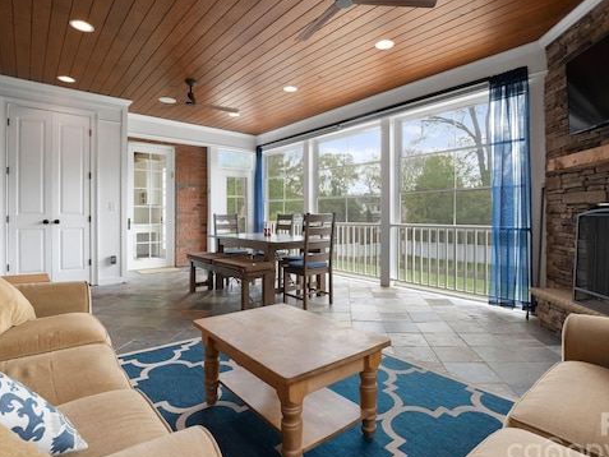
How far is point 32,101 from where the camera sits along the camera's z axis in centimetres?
459

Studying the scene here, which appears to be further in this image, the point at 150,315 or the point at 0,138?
the point at 0,138

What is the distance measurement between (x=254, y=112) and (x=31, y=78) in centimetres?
277

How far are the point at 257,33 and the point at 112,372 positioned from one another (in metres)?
2.80

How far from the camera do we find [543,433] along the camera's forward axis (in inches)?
40.9

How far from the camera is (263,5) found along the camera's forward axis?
2643mm

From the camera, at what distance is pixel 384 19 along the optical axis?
278 cm

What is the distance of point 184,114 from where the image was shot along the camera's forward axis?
577 cm

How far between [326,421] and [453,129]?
147 inches

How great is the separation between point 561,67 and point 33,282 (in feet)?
14.3

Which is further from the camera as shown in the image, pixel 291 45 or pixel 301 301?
pixel 301 301

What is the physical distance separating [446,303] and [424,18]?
2.83m

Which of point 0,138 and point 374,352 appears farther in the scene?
point 0,138

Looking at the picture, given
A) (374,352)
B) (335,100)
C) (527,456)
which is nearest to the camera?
(527,456)

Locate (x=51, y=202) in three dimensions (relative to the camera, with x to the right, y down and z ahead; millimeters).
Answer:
(-3182, -343, 4741)

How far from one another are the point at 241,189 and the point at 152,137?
75.6 inches

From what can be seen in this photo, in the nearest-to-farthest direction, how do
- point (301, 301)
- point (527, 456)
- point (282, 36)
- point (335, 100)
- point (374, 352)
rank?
point (527, 456) → point (374, 352) → point (282, 36) → point (301, 301) → point (335, 100)

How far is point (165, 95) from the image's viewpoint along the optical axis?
4.87 meters

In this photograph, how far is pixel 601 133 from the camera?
261cm

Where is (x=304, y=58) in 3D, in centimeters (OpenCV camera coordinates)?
(1, -172, 357)

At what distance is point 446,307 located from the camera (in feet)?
12.4

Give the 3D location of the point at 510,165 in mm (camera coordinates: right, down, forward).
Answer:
(2039, -628, 3427)

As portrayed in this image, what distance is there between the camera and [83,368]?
1.45 meters
